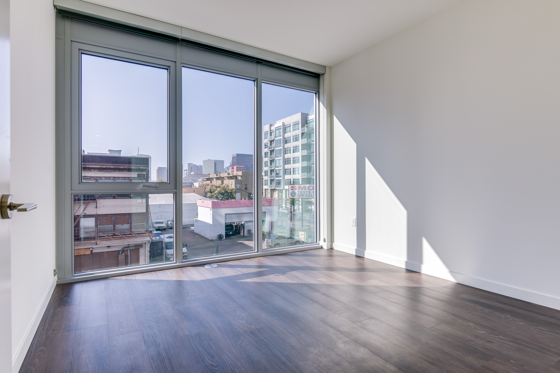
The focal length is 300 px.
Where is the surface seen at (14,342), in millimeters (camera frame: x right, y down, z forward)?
(-1352, 795, 1520)

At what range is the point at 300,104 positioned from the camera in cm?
434

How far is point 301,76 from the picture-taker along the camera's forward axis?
14.1 feet

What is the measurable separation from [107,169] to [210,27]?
6.11 feet

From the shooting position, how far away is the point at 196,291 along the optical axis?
2.62 m

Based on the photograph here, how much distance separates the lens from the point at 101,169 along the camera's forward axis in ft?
9.84

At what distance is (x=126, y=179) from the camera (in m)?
3.12

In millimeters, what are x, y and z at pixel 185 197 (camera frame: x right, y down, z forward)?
(-1079, 123, 3422)

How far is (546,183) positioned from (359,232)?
6.60 feet

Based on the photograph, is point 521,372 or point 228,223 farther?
point 228,223

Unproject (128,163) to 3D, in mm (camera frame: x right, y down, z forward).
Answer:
(-1586, -242, 3125)

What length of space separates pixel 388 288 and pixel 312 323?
3.36 feet

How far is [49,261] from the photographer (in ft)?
8.32

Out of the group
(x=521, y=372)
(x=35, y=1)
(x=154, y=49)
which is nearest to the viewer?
(x=521, y=372)

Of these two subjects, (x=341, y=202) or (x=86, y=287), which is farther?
(x=341, y=202)

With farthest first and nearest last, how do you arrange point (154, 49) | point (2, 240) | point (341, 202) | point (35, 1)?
1. point (341, 202)
2. point (154, 49)
3. point (35, 1)
4. point (2, 240)

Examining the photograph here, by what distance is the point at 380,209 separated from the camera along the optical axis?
3.62 m

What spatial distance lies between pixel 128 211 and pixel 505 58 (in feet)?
12.4

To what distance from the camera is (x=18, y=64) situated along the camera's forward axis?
5.52 ft

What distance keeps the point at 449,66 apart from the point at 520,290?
2.09 metres

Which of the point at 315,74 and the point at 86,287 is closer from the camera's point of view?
the point at 86,287

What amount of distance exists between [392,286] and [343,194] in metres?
1.62

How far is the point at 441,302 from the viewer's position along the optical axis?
7.79 ft
